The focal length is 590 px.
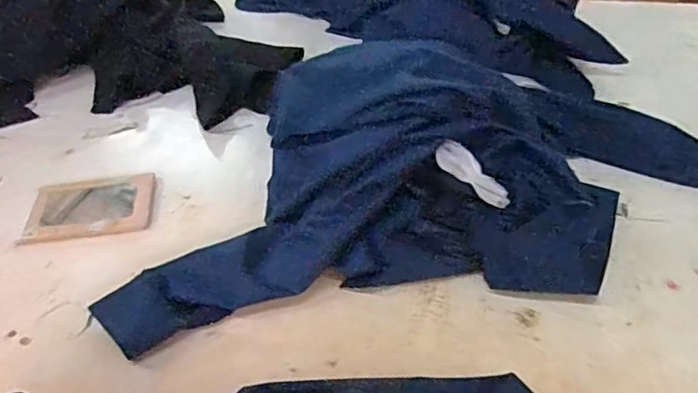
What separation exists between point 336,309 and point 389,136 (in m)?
0.160

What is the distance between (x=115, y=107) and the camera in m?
0.818

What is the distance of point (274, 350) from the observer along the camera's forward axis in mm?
465

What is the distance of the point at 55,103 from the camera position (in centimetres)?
82.1

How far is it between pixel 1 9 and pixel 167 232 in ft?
1.631

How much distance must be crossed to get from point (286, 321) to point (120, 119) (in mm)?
447

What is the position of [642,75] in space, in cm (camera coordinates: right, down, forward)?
(40.2, -16.5, 83.1)

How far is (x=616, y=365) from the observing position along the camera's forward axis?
0.451m

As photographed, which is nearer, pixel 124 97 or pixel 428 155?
pixel 428 155

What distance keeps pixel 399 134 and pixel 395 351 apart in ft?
0.619

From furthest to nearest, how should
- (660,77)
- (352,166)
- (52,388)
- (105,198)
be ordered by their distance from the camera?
(660,77) → (105,198) → (352,166) → (52,388)

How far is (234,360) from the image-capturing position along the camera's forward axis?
0.457 m

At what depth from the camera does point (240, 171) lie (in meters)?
0.685

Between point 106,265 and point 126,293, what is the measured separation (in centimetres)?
7.5

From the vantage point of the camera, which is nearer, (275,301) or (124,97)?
(275,301)

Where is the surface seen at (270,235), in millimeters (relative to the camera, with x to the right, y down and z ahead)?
(-73, 36, 539)

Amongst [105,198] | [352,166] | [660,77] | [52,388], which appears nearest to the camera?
[52,388]

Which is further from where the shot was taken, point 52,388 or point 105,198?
point 105,198

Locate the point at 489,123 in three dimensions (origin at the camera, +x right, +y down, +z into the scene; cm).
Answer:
(12.2, -6.4, 52.3)

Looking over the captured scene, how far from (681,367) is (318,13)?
812 mm

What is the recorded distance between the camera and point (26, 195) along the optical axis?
0.643m

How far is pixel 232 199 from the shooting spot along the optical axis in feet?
2.099

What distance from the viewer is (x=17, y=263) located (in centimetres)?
55.4
